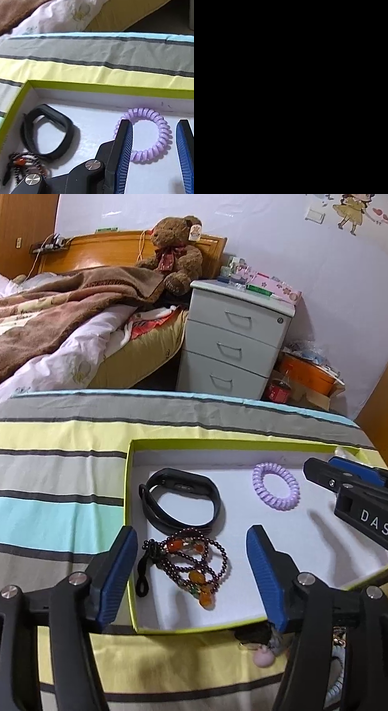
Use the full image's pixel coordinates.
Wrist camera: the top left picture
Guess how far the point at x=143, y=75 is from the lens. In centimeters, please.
22.8 cm, roughly.
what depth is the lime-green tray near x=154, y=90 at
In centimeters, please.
Estimated at 17.5 cm.
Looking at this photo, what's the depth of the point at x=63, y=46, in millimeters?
Close to 307 mm.
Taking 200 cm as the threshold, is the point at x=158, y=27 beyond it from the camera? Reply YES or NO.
NO
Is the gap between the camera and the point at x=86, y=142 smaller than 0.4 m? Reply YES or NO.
YES
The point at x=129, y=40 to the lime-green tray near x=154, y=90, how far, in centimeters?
Looks like 11.8 cm.
